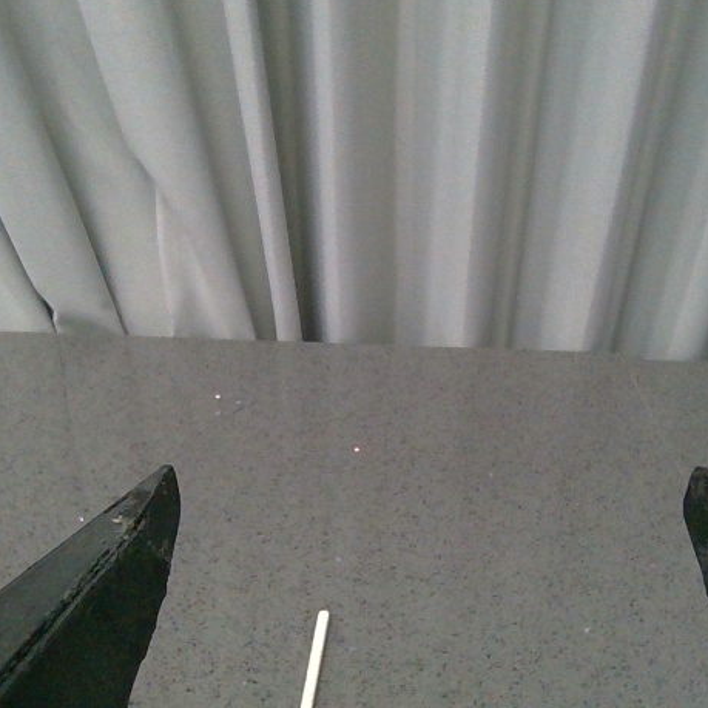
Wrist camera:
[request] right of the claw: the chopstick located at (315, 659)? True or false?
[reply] false
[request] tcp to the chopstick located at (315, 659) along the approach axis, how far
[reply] 14.8 centimeters
